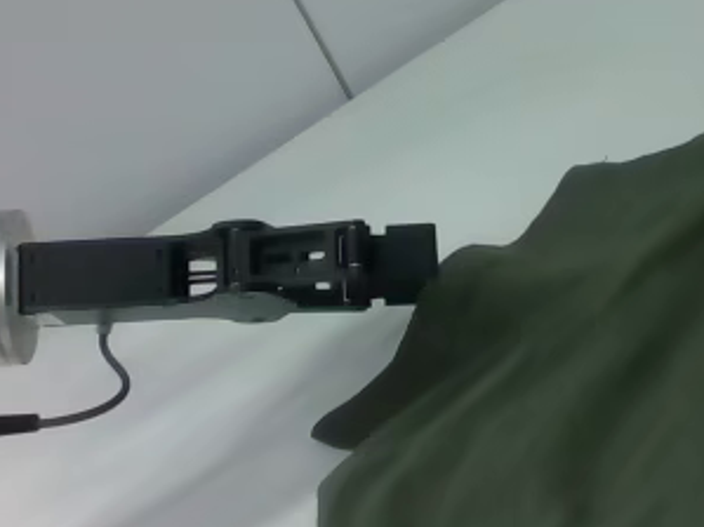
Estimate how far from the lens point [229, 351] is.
65 cm
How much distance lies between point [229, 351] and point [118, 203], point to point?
24 cm
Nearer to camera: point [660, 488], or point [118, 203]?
point [660, 488]
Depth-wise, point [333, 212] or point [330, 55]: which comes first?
point [333, 212]
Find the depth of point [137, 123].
85 cm
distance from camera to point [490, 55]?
82 cm
